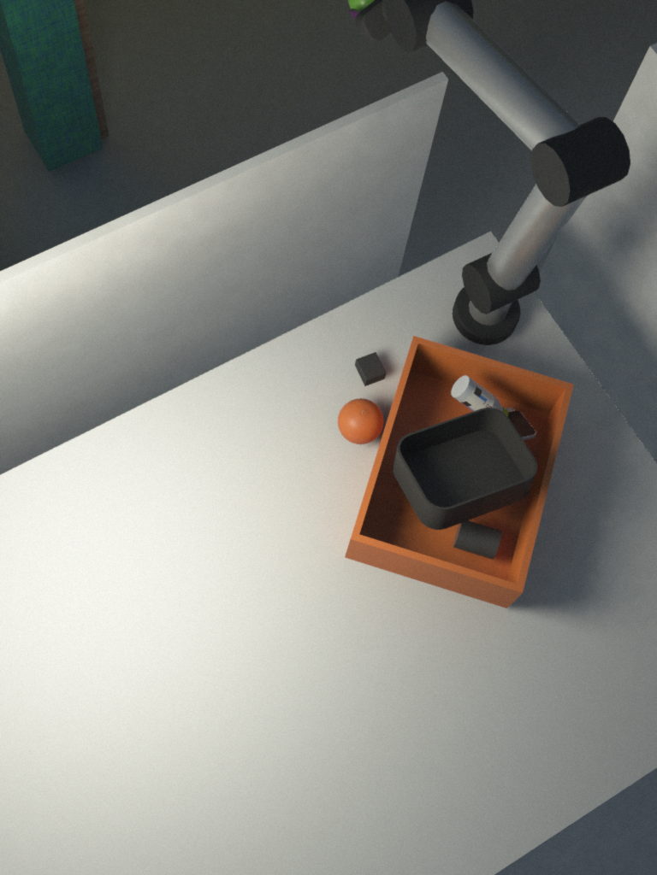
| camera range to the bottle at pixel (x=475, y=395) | 2.0 m |
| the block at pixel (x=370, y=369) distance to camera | 2.1 m |
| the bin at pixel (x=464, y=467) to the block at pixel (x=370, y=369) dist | 0.3 m |
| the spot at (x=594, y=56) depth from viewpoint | 3.6 m |
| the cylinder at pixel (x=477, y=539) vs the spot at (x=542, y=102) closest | The spot at (x=542, y=102) |
